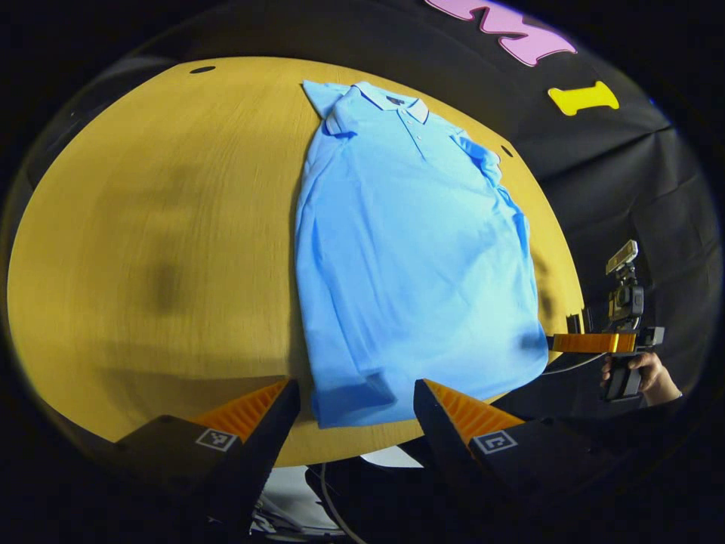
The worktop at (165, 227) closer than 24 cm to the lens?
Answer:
Yes
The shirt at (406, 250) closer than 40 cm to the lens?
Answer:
Yes
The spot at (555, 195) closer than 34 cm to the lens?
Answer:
No
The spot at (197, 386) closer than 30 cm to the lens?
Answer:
Yes
